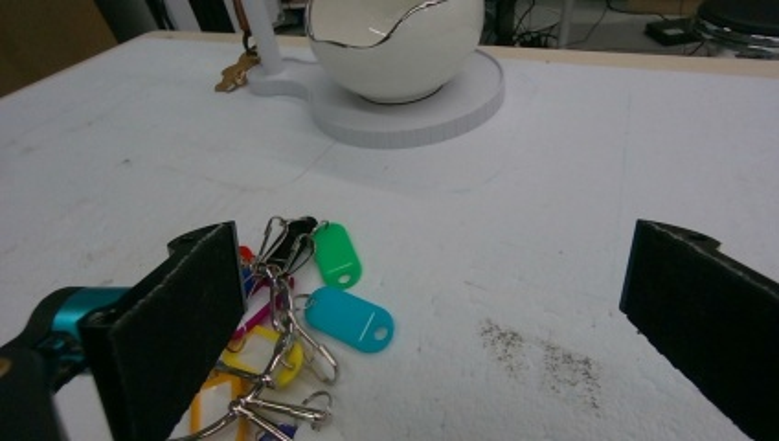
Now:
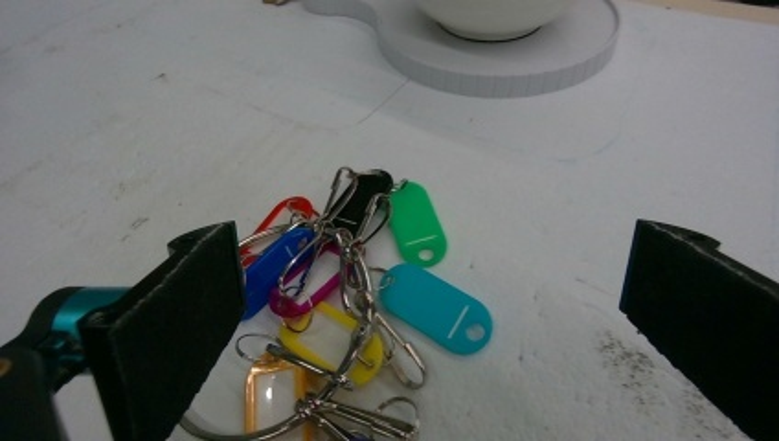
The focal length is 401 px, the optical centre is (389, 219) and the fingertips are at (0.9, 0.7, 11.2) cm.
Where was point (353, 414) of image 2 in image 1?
[277, 407]
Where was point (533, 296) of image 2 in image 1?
[430, 300]
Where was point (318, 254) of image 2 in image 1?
[254, 289]
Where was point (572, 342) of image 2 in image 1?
[460, 331]
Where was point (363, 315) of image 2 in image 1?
[286, 329]
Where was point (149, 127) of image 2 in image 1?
[115, 205]
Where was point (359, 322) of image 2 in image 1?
[282, 334]
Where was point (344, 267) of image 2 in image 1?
[273, 295]
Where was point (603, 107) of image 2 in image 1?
[493, 145]
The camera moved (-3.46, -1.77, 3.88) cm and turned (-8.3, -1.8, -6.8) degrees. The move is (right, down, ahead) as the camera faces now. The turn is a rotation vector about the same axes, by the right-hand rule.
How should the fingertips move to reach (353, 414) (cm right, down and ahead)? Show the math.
Same point in image 1: (277, 407)
Lens distortion: small
Corrected for the turn = (277, 407) rotated by (8.3, 1.8, 6.8) degrees = (279, 326)
Shift in y = 326 - 414 = -88 px
Pixels from centre = 326 - 219 = 107 px
Depth = (focal length * move down - pixels from centre * move ahead) / shift = (401 * (-1.77) - 107 * 3.88) / (-88) = (-709.77 - 415.16) / (-88) = -1124.93 / (-88) = 12.8 cm
Right of the camera = (x - centre x) * depth / focal length = (353 - 389) * 12.8 / 401 = -1.1 cm
Down from the camera = (y - centre y) * depth / focal length = (414 - 219) * 12.8 / 401 = 6.2 cm
From the fingertips = (right, down, depth) - fingertips = (-1.1, 6.2, 12.8) - (0.9, 0.7, 11.2) = (-2.0, 5.5, 1.6) cm
Would closing now pinch that exact spot? no
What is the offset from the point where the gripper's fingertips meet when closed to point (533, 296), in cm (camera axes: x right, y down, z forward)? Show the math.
Same point in image 1: (430, 300)
Lens distortion: small
Corrected for the turn = (430, 300) rotated by (8.3, 1.8, 6.8) degrees = (436, 246)
Shift in x = 436 - 533 = -97 px
Pixels from centre = 436 - 389 = 47 px
Depth = (focal length * move right - pixels from centre * move ahead) / shift = (401 * (-3.46) - 47 * 3.88) / (-97) = (-1387.46 - 182.36) / (-97) = -1569.82 / (-97) = 16.2 cm
Right of the camera = (x - centre x) * depth / focal length = (533 - 389) * 16.2 / 401 = 5.8 cm
Down from the camera = (y - centre y) * depth / focal length = (296 - 219) * 16.2 / 401 = 3.1 cm
From the fingertips = (right, down, depth) - fingertips = (5.8, 3.1, 16.2) - (0.9, 0.7, 11.2) = (4.9, 2.4, 5.0) cm
Would closing now pinch that exact spot? no
